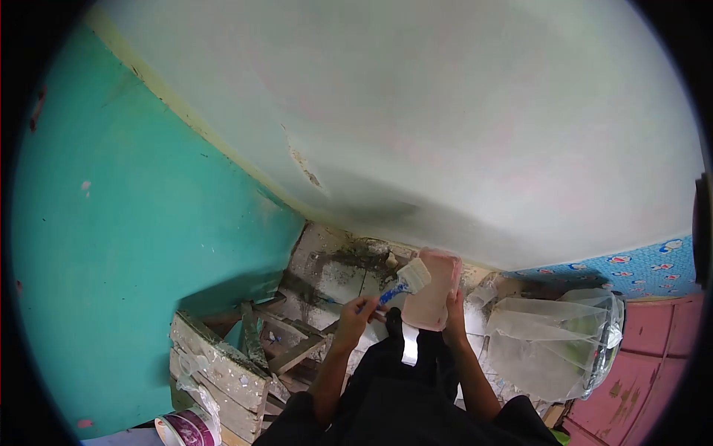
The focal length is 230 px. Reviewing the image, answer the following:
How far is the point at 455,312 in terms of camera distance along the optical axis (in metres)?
0.46

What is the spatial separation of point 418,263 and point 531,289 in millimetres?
1216

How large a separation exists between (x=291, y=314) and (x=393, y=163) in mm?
1355

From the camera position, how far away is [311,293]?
4.863ft

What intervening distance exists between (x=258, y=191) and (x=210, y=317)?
61.9 cm

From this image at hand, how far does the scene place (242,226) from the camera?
0.92 metres

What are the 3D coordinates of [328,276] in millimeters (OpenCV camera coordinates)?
(-216, 292, 1469)

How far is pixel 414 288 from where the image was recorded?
18.74 inches

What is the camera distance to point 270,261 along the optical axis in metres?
1.21

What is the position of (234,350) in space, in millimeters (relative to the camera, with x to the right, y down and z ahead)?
(-394, 368, 555)

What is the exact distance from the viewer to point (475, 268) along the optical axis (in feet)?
4.46

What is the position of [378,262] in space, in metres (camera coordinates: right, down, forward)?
(0.107, 0.197, 1.450)

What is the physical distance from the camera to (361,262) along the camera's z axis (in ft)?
4.80

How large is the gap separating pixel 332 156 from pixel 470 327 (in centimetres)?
136.0

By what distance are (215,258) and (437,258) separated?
33.63 inches

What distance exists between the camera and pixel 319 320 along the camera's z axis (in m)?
1.44

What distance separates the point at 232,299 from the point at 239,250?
0.28 m

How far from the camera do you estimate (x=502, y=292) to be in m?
1.29
